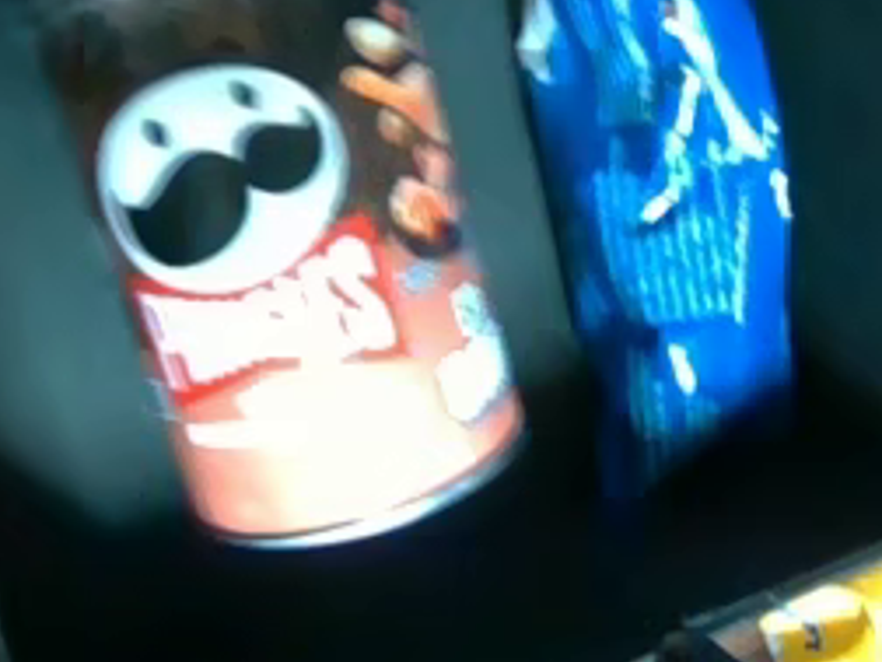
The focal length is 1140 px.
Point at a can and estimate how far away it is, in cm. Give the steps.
Pixel: (232, 57)
Edge pixels: (122, 272), (458, 185)
Span in the image = sqrt((458 - 122)**2 + (272 - 185)**2) = 347 px
Actual span ~ 5.9 cm
Depth = focal length * actual span / span in the image = 1140 * 5.9 / 347 = 19.4 cm
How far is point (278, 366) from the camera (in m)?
0.19
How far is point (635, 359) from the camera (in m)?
0.25
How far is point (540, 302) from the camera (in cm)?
27.6
